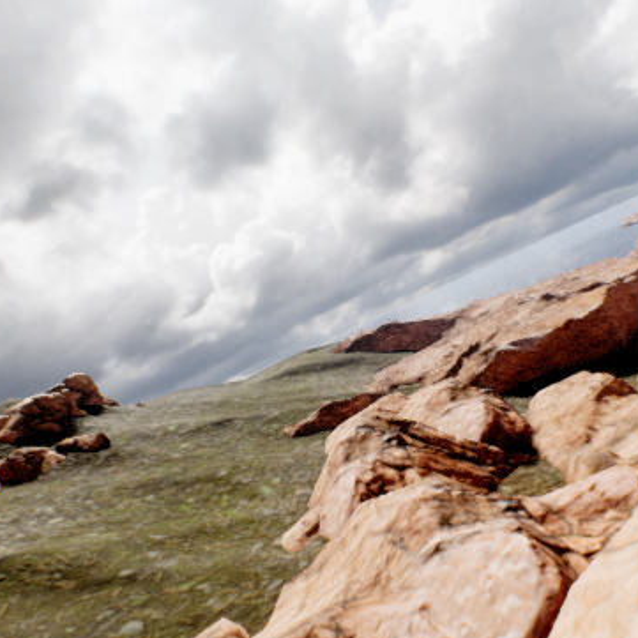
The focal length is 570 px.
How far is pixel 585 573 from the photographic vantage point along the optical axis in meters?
4.73

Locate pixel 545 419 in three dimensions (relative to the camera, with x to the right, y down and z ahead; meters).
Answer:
(20.97, 9.61, 50.63)

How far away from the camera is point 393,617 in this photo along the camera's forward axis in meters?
22.4

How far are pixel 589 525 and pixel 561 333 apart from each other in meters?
43.9

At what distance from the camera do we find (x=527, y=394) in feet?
220

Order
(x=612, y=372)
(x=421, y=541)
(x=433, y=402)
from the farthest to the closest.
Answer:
(x=612, y=372)
(x=433, y=402)
(x=421, y=541)

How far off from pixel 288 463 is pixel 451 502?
31807mm

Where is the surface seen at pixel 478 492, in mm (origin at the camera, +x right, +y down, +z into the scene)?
(11021, 12163, 37692)

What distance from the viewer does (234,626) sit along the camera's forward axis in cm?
2692

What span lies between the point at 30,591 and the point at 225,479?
2181cm

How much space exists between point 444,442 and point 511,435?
9.03 m

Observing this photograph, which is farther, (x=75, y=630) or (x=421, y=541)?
(x=75, y=630)

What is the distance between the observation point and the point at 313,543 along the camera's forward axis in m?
38.0

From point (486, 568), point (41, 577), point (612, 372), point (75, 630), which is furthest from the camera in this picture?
point (612, 372)

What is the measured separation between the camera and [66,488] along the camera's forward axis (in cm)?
5978

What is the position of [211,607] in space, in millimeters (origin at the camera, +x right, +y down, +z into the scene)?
(-5996, 16380, 31095)

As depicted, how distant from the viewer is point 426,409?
57.1 m

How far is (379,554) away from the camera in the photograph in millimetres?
26821

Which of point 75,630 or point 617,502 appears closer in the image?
point 75,630

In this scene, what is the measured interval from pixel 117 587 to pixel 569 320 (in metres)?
61.7

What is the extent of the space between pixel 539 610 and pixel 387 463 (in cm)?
2133

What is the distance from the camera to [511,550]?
2098cm

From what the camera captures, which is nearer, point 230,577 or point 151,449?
point 230,577
